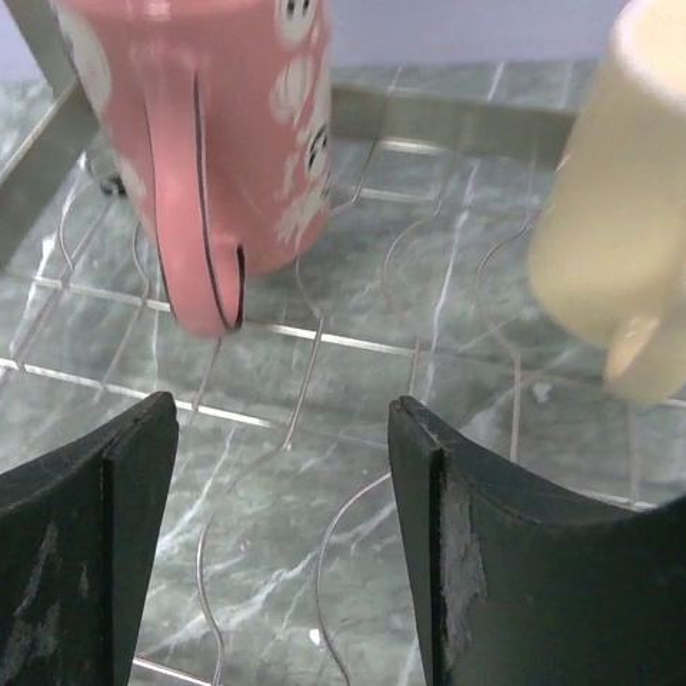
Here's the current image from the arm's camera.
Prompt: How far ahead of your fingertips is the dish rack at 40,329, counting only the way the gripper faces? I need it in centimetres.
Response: 10.6 centimetres

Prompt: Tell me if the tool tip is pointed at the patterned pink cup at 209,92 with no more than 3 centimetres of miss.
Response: no

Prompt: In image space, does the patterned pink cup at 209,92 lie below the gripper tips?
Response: no

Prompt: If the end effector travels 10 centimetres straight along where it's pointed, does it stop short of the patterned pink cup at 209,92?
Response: no

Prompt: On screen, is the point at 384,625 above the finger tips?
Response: no

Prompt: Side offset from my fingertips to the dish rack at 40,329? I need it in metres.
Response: left 0.134 metres

